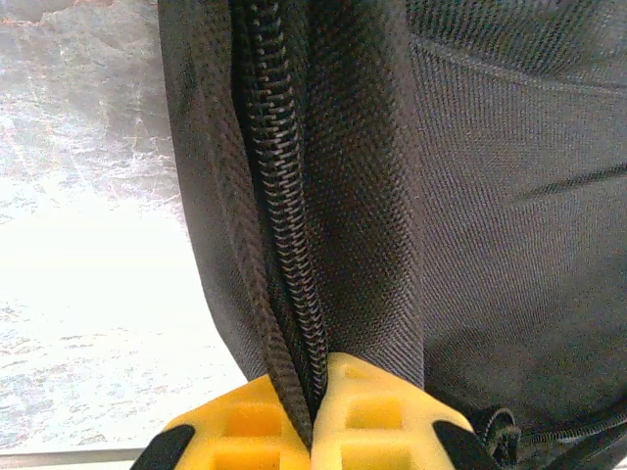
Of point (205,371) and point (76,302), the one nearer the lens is point (76,302).
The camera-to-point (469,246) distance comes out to 6.9 inches.
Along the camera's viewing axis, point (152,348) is 7.7 inches out.
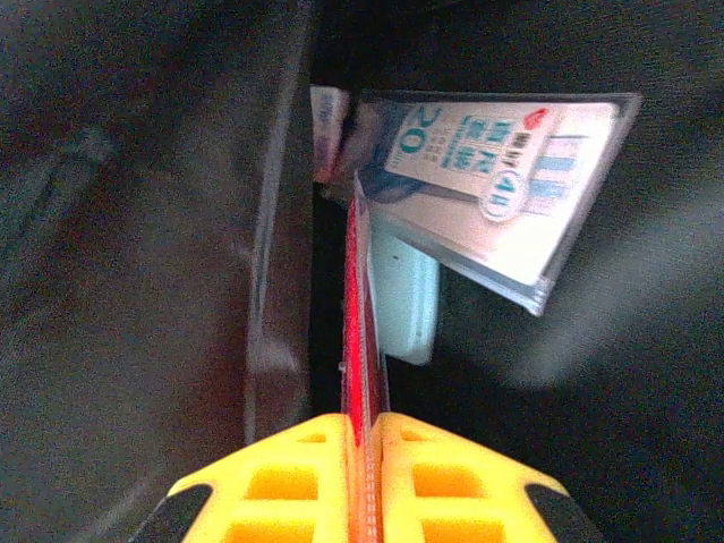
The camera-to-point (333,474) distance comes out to 2.6 inches.
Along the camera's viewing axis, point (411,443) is 3.0 inches out.
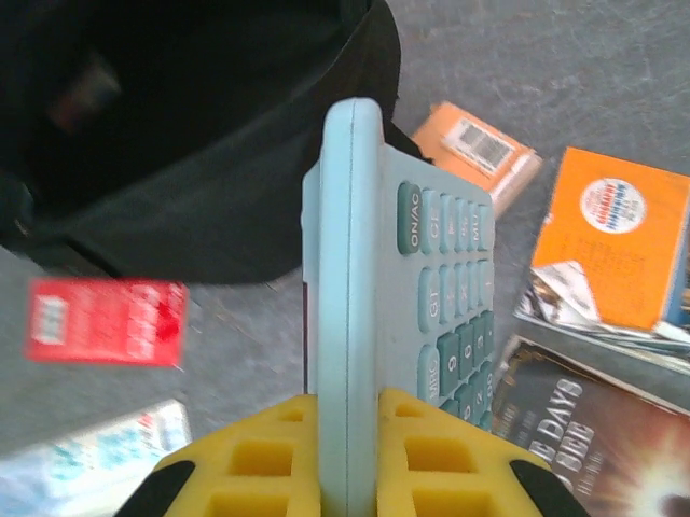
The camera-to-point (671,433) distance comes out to 11.8 inches.
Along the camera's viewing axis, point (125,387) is 15.4 inches out.
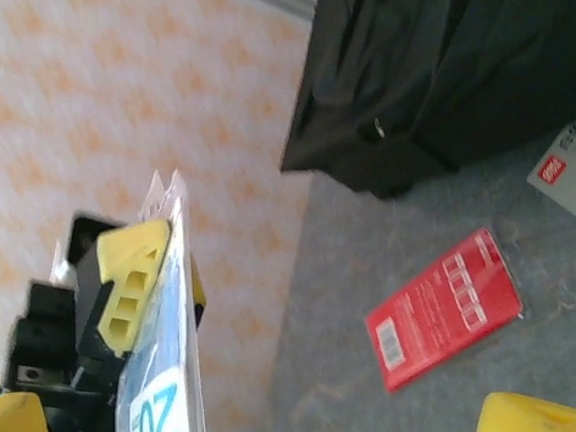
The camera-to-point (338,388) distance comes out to 20.8 inches.
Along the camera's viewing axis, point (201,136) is 29.6 inches out.
